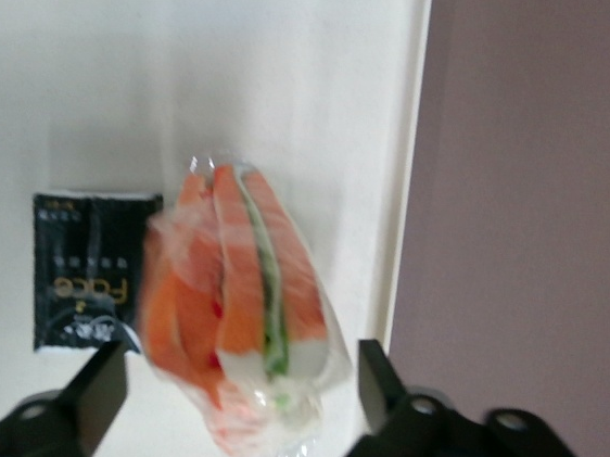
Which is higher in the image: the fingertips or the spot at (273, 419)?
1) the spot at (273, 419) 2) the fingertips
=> 2
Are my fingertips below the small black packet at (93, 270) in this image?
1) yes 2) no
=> 1
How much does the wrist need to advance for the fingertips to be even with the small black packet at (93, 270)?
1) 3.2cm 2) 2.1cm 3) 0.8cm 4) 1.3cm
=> 1
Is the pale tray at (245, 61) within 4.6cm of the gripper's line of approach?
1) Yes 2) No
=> 2
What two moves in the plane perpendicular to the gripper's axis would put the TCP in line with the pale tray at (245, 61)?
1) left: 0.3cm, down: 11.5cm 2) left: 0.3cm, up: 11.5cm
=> 2
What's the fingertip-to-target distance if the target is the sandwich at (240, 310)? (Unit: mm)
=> 20mm
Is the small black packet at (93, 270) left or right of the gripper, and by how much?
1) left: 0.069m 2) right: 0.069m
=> 1
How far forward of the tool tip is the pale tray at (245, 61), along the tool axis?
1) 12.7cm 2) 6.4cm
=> 2
